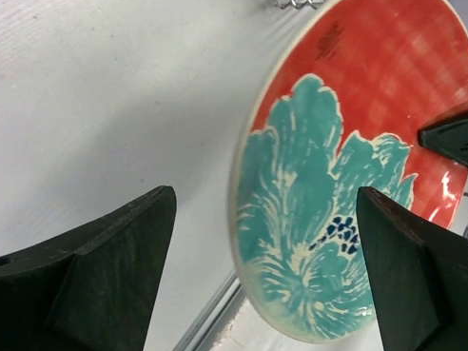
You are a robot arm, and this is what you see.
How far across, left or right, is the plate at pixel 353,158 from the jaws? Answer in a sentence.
In the left-right direction, the plate at pixel 353,158 is displaced from the claw by 2.0 inches right.
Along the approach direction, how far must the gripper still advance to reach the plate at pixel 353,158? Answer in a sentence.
The plate at pixel 353,158 lies ahead of the gripper tips, along the gripper axis, by 2.2 inches.
